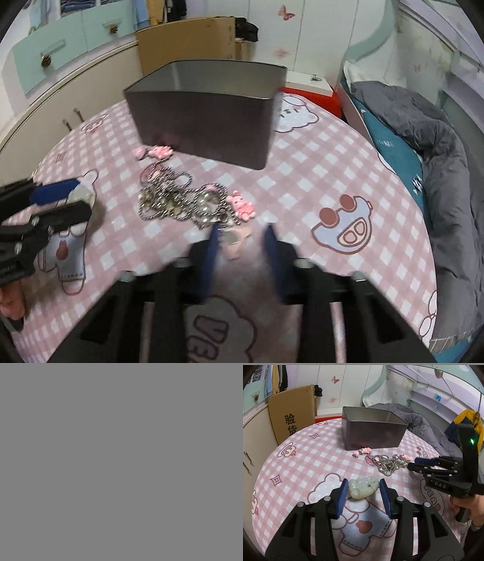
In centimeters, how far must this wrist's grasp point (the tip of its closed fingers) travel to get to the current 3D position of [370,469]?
4.4

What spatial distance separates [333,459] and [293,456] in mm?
91

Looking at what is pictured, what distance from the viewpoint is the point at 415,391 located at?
1.434m

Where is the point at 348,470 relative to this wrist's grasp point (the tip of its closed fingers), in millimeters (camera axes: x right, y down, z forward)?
(-28, -14, 31)

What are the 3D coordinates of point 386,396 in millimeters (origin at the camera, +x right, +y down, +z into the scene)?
(438, -1204, 1501)

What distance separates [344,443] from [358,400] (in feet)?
5.063

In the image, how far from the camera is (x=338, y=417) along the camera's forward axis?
116.8 cm

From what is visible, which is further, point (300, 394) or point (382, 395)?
point (382, 395)

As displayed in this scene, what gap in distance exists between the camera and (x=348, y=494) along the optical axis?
0.130 metres

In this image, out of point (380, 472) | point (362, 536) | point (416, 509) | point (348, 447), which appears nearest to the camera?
point (416, 509)

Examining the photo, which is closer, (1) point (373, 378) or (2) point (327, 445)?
(2) point (327, 445)

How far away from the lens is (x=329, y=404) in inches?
48.94

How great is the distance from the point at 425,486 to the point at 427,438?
74.1 centimetres

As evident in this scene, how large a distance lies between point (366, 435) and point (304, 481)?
14.1cm

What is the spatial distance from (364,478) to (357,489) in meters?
0.021

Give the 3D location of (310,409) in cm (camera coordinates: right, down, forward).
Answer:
(-47.6, -42.2, 63.4)

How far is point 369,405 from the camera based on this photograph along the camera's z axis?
129.7 cm

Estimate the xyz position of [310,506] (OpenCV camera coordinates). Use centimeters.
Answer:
(-4.9, 4.4, 6.6)

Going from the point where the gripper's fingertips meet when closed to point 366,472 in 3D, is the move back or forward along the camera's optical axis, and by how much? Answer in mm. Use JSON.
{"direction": "forward", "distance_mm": 34}

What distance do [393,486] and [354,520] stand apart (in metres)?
0.088

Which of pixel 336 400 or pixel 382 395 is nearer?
pixel 336 400

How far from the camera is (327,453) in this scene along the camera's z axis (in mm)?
179

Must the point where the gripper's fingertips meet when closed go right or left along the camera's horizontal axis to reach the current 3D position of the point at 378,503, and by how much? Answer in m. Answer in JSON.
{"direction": "right", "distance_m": 0.021}

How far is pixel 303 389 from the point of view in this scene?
45.9 centimetres

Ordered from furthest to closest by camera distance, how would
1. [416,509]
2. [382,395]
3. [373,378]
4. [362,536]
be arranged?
[382,395], [373,378], [362,536], [416,509]

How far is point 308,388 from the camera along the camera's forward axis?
48.1 centimetres

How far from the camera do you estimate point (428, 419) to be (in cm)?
144.1
